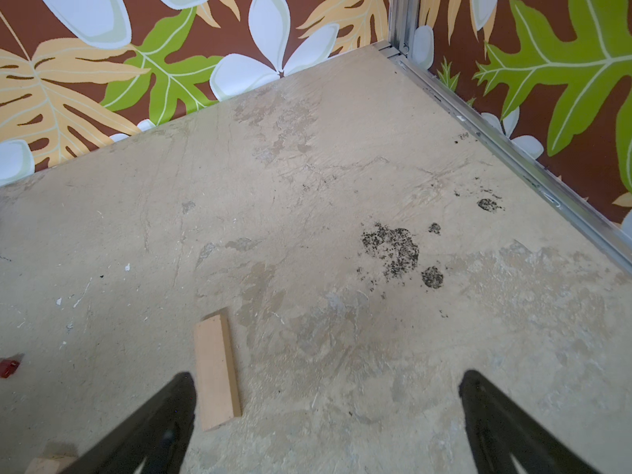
Camera view: the red plug left or right of the gripper?
=> left
How far should the end effector advance along its axis to be level with the red plug?
=> 10.6 cm
